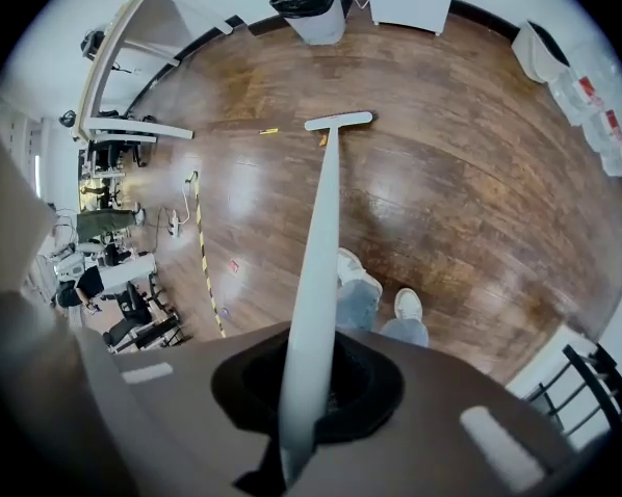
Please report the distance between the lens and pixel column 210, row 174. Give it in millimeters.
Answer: About 802mm
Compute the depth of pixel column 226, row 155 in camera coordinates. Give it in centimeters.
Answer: About 72.5cm
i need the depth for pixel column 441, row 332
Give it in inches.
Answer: About 21.4in
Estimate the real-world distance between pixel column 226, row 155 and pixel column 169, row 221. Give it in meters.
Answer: About 0.985m
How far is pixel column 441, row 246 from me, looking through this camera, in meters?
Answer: About 0.476m
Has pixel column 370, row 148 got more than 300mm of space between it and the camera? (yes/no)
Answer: Yes
